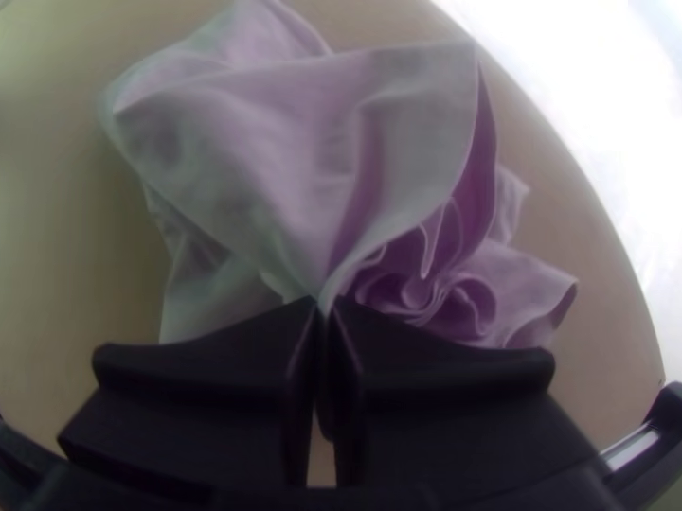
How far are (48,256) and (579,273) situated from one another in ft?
1.56

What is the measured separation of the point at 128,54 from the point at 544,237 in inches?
17.21

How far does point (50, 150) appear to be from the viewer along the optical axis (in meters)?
0.20

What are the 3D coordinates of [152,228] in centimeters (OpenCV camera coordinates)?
(-13.6, -1.6, 20.7)

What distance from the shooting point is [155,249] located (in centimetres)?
20.5

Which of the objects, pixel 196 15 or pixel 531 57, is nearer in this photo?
pixel 196 15

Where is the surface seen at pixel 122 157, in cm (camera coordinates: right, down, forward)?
(-17.6, -7.4, 21.0)

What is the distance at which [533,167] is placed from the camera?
26.5cm

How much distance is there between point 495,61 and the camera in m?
0.28

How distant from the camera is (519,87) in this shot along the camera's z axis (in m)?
0.28

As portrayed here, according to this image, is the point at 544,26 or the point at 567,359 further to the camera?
the point at 544,26

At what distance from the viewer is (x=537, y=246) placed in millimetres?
251

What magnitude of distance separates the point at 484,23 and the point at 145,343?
1.595 ft

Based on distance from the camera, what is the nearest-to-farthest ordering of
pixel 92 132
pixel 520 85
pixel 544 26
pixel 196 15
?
pixel 92 132 → pixel 196 15 → pixel 520 85 → pixel 544 26

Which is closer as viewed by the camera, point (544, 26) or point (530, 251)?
point (530, 251)

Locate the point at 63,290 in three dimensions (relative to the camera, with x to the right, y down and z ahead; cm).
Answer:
(-21.6, 3.6, 18.7)

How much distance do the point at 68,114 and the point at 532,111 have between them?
0.48 m

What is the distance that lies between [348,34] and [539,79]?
0.865 feet

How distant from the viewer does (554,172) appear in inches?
10.62

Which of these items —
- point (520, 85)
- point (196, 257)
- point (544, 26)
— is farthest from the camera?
point (544, 26)

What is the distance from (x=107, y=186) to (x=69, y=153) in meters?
0.06

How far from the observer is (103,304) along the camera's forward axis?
192 mm

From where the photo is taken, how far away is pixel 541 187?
26.3cm
